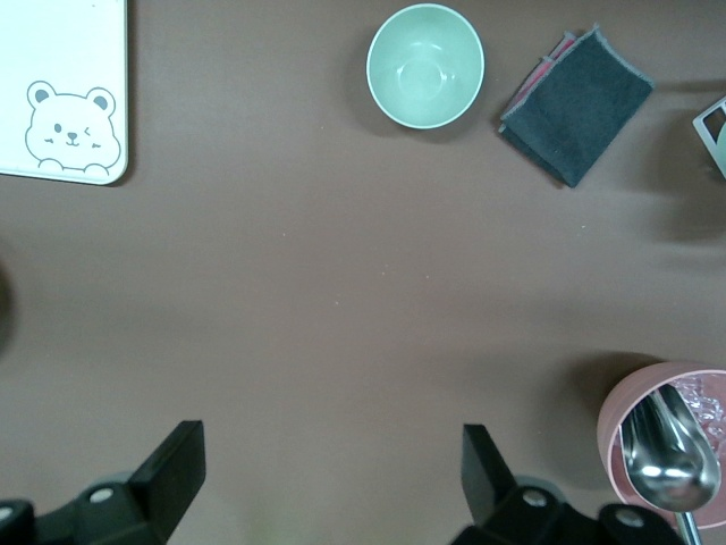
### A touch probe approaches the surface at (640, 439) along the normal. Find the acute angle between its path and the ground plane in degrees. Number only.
76

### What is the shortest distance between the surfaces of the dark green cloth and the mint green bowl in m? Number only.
0.04

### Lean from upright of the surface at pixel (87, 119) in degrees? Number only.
89

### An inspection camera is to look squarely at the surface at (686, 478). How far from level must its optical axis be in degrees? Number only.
58

